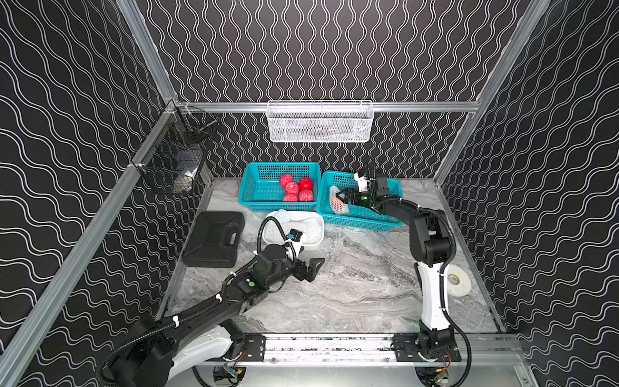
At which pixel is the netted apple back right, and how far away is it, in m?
(285, 179), 1.137 m
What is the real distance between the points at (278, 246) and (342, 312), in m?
0.379
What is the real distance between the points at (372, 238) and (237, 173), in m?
0.754
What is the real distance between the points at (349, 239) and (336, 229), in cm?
7.5
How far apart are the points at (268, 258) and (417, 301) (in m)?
0.589
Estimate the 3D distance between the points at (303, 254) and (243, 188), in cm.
39.0
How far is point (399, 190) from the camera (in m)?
1.061
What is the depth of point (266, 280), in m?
0.618
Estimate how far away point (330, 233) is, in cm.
103.4
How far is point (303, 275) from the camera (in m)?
0.713
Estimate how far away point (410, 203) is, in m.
0.729
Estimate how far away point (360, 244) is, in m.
0.999
